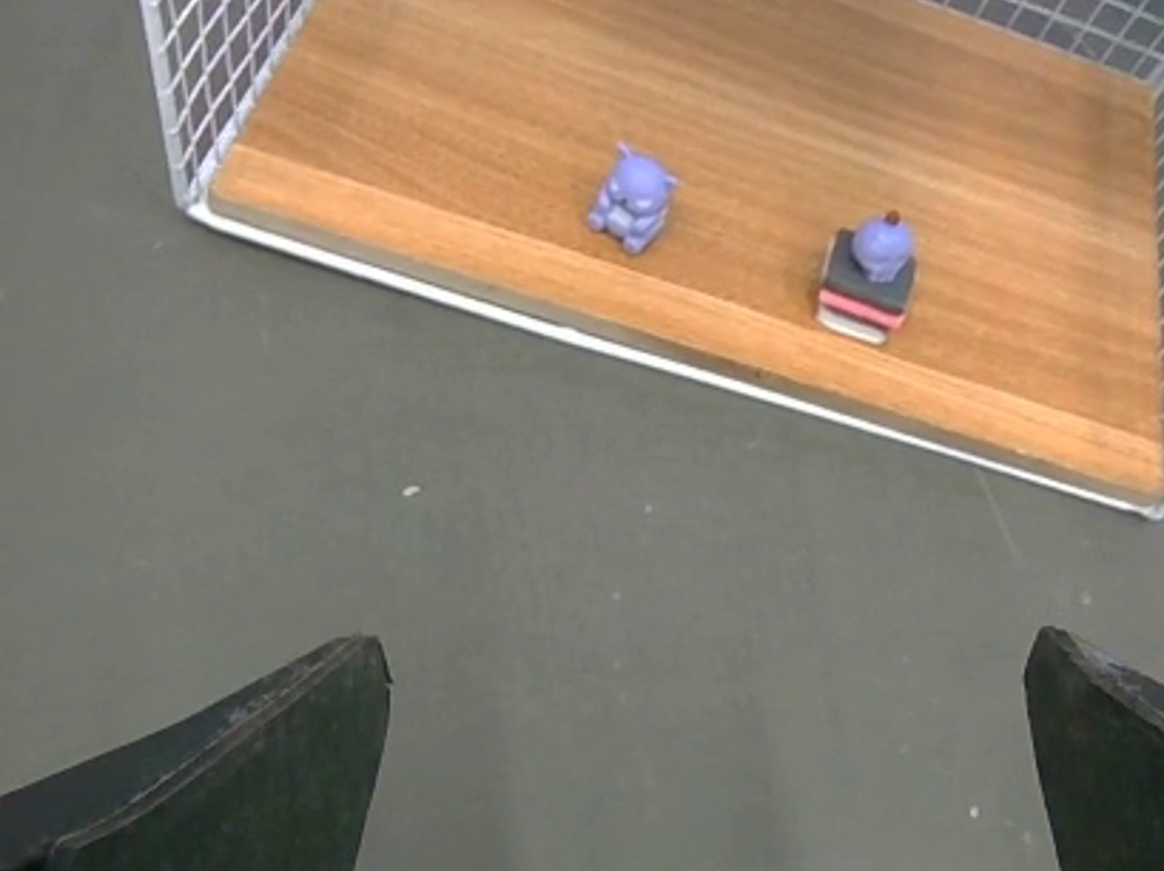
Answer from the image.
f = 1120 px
How much is the width of the purple bunny toy at (633,203) in inches?
=> about 0.8 inches
Estimate depth: the purple bunny toy at (633,203). (Unit: inches)
=> about 12.3 inches
